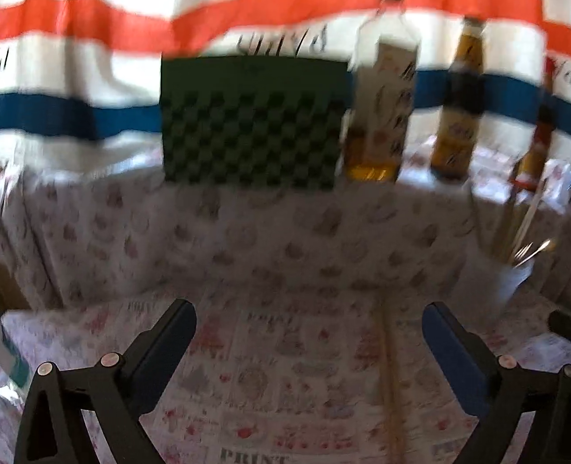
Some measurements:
The camera depth at the surface at (172, 32) is 9.9 inches.
Relative to the camera, the surface at (326, 390) sits at a depth of 8.7 inches.
The surface at (102, 149) is at a depth of 11.4 inches.
